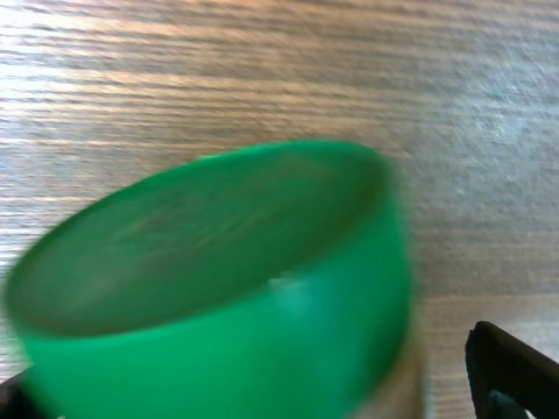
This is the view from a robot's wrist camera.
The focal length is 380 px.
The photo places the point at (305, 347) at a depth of 0.106 meters.
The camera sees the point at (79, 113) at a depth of 0.092 meters.
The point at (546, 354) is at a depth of 0.142 meters.
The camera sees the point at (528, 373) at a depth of 0.067 meters.
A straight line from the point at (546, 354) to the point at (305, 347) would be 0.106 meters long.
